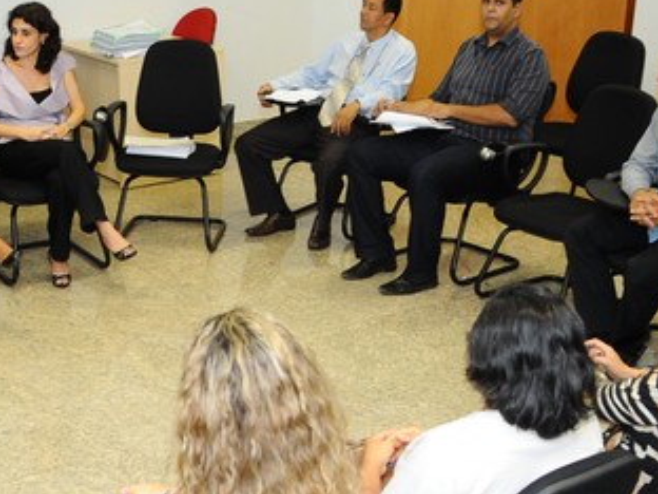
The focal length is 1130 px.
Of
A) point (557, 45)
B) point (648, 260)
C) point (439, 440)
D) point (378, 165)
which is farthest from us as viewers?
point (557, 45)

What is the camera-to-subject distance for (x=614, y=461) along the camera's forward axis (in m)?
1.89

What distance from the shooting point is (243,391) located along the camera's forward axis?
1.72m

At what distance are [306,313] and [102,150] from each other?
123cm

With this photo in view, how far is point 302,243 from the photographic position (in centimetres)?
532

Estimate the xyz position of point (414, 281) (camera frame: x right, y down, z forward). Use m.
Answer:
(0.36, 0.15, 4.79)

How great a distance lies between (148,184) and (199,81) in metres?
0.97

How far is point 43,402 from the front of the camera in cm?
374

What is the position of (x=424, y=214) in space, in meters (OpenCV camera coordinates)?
(0.40, -0.14, 4.73)

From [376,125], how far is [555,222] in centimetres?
120

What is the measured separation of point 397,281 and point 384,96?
913mm

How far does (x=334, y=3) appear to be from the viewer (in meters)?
7.30

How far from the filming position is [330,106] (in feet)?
17.9

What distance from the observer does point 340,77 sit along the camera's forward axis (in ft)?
17.8

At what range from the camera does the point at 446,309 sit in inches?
182

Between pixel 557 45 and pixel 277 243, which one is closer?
pixel 277 243

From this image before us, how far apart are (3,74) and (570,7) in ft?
11.3

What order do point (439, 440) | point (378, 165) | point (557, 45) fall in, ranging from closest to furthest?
1. point (439, 440)
2. point (378, 165)
3. point (557, 45)

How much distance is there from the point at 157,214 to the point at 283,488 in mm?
4017

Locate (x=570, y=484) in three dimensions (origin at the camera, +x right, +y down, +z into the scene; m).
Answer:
(0.38, 0.38, 1.82)

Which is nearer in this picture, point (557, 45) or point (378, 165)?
point (378, 165)

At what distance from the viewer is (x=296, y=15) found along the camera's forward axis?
7.31 m

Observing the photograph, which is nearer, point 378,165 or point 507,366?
point 507,366
